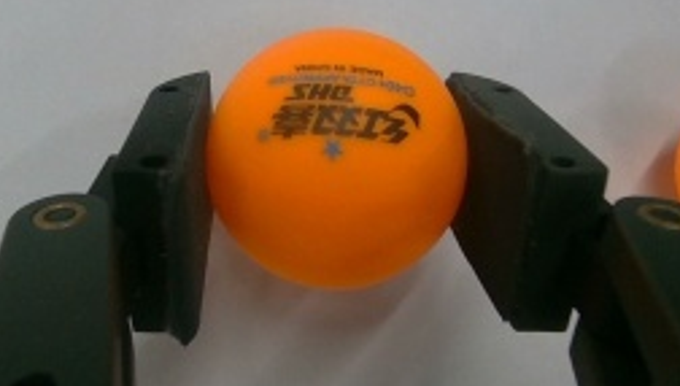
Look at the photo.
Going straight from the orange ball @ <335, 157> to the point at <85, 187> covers 61 millimeters.
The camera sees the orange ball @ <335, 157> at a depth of 69 millimeters.
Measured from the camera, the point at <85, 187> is 107 millimeters away.
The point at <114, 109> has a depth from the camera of 112 millimeters.
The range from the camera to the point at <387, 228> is 74 millimeters.
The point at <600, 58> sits 141 millimeters from the camera.
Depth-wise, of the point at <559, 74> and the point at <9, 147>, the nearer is the point at <9, 147>.
